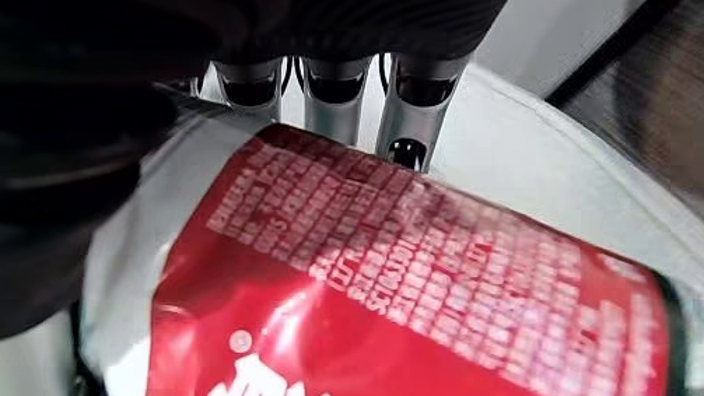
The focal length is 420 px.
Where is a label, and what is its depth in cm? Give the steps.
Position in the image: (382, 349)
Endpoints: (151, 316), (667, 359)
Apparent size = √((667 − 151)² + (359 − 316)²) = 518 px
Actual size ≈ 7.7 cm
Distance = focal length × actual size ÷ apparent size = 420 × 7.7 ÷ 518 = 6.2 cm
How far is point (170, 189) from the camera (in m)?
0.076
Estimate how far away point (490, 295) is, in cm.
6.5
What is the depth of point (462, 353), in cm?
6.1
